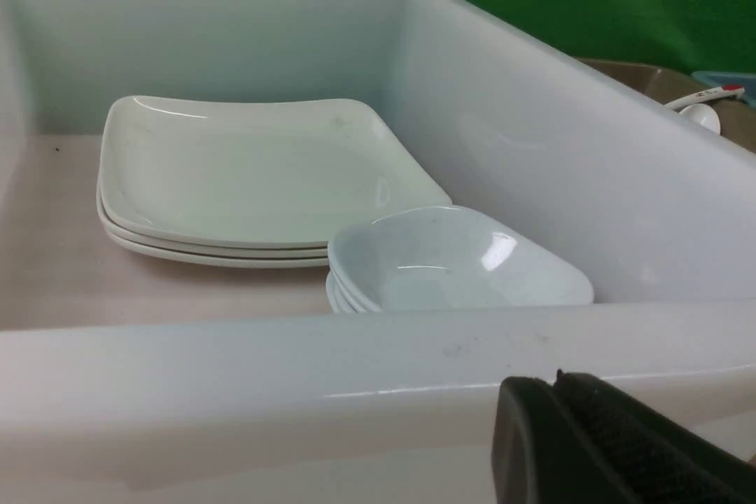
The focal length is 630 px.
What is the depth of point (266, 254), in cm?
38.9
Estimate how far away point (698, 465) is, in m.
0.091
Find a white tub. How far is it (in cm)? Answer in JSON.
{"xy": [322, 408], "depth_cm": 13.3}
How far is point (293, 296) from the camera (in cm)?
39.3
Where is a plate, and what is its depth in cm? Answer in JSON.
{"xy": [241, 176], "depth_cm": 49.5}
